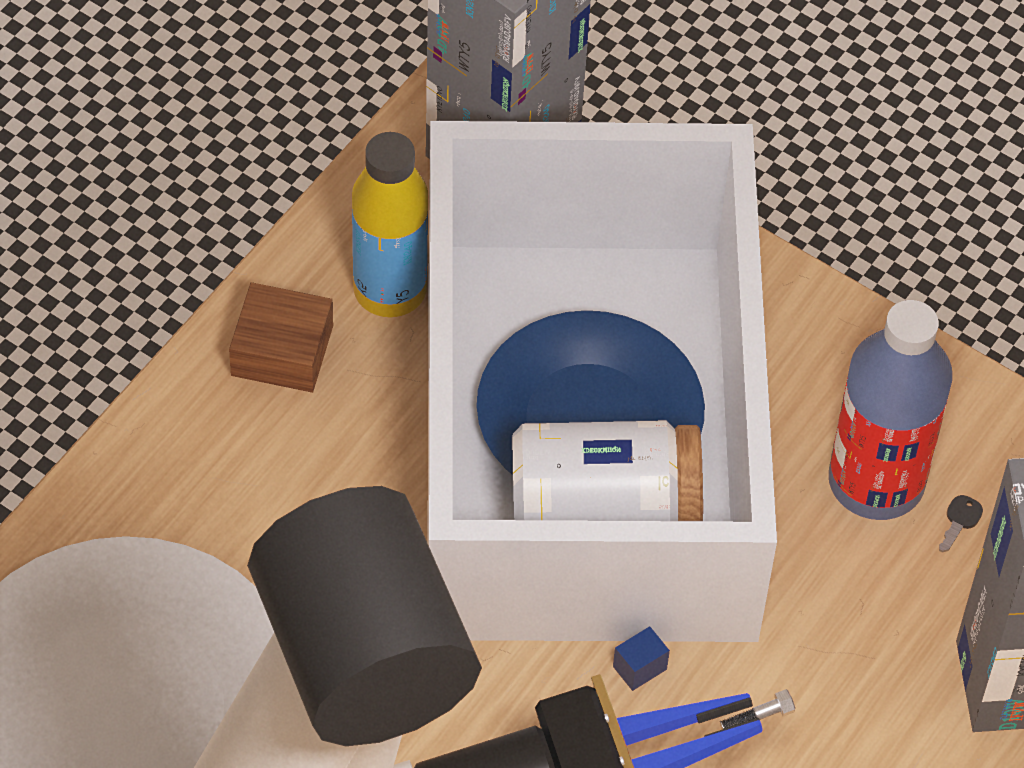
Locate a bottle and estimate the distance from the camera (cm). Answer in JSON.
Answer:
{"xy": [390, 228], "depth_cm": 214.7}

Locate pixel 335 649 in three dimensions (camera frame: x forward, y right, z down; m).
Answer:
(1.627, -0.082, 0.124)

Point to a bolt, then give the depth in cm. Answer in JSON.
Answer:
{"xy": [763, 710], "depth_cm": 194.1}

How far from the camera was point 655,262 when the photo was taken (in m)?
2.256

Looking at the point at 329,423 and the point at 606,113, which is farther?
the point at 606,113

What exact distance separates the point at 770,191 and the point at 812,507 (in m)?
1.248

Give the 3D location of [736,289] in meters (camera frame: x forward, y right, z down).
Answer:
(2.125, 0.137, -0.057)

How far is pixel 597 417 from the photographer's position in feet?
7.171

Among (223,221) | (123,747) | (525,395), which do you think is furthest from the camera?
(223,221)

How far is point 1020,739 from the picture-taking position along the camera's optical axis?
208.0 cm

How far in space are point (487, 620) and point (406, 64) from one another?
4.736ft

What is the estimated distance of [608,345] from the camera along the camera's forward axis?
2207mm

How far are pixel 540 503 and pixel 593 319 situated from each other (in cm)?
18.5

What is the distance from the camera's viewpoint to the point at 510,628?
6.869 feet

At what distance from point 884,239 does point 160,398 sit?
4.286ft

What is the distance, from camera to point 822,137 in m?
3.418

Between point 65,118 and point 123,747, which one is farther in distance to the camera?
point 65,118

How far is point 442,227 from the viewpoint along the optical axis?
83.56 inches

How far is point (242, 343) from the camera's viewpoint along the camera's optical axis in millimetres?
2177
